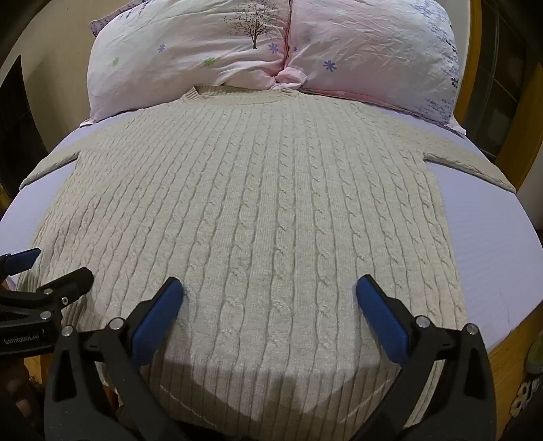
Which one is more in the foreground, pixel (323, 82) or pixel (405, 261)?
Pixel (405, 261).

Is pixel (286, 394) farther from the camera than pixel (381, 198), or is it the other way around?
Pixel (381, 198).

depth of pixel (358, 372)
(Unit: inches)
3.4in.

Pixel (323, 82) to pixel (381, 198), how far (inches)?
13.8in.

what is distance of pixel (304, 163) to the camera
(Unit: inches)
7.8in.

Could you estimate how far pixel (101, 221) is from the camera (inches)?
5.9in.

